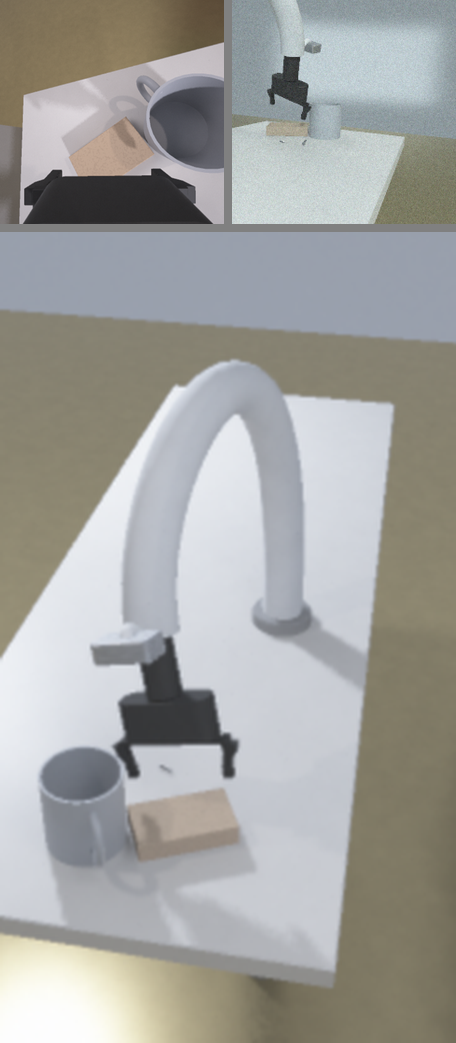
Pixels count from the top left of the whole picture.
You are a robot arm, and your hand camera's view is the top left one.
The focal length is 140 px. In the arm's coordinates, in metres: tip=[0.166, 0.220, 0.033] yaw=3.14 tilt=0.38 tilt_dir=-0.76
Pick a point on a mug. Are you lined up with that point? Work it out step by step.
Mug: at (202, 122)
Spot straight below the gripper: (112, 166)
Error right in the picture ~ 0.132 m
Error up in the picture ~ 0.062 m
Picture right, in the arm's axes = (cos(yaw), sin(yaw)) = (cos(3.14), sin(3.14)) = (-1.000, 0.002)
Picture up, in the arm's axes = (-sin(yaw), cos(yaw)) = (-0.002, -1.000)
Move = error right * picture right + error up * picture up = 0.132 * (-1.000, 0.002) + 0.062 * (-0.002, -1.000) = (-0.132, -0.062) m
New position = tip + move = (0.166, 0.220) + (-0.132, -0.062) = (0.034, 0.158) m
Distance to move = sqrt((-0.132)**2 + (-0.062)**2) = 0.146 m
Lined up (within 0.02 m)? 0.146 >= 0.02, so no
